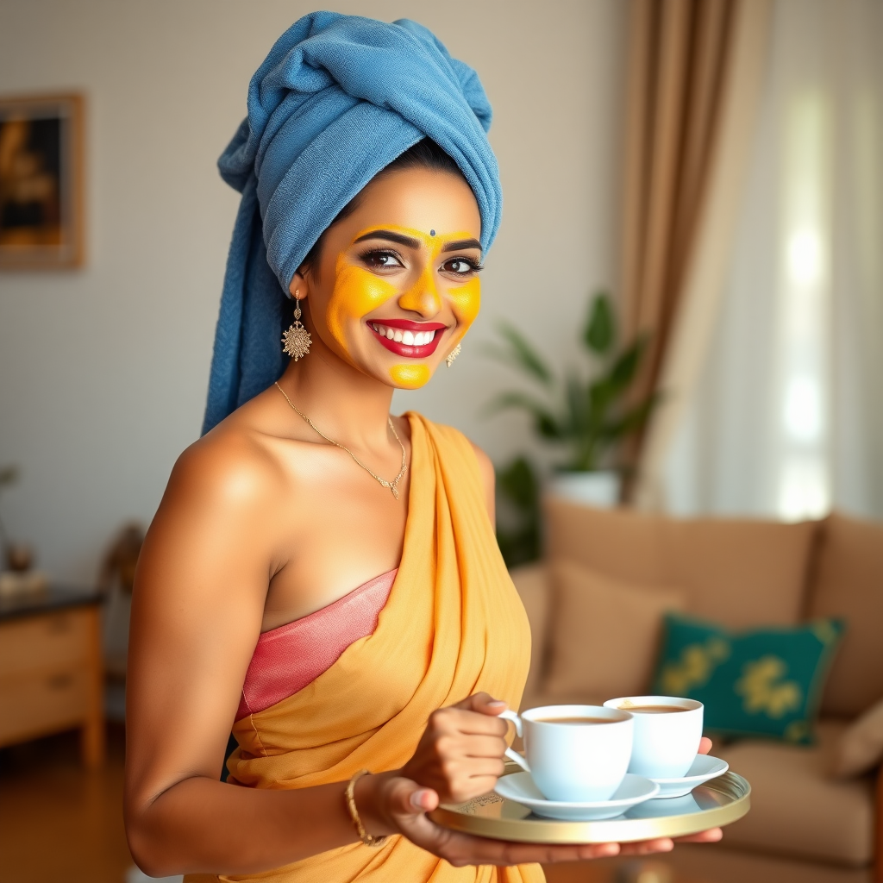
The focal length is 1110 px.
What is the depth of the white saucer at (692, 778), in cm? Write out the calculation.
Opposite edges: (655, 797), (722, 759)
Actual size: about 6.6 cm
Size in the image = sqrt((722 - 655)^2 + (797 - 759)^2) = 77 px
Distance from the camera = focal length * actual size / size in the image = 1110 * 6.6 / 77 = 95.1 cm
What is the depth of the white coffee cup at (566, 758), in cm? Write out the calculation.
Opposite edges: (499, 715), (632, 715)
Actual size: about 10.5 cm
Size in the image = 632 - 499 = 133 px
Distance from the camera = focal length * actual size / size in the image = 1110 * 10.5 / 133 = 87.6 cm
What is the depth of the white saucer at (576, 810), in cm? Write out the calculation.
Opposite edges: (494, 789), (658, 792)
Actual size: about 13.1 cm
Size in the image = sqrt((658 - 494)^2 + (792 - 789)^2) = 164 px
Distance from the camera = focal length * actual size / size in the image = 1110 * 13.1 / 164 = 88.7 cm
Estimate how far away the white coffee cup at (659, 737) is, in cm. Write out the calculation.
Opposite edges: (603, 705), (703, 705)
Actual size: about 8.6 cm
Size in the image = 703 - 603 = 100 px
Distance from the camera = focal length * actual size / size in the image = 1110 * 8.6 / 100 = 95.5 cm
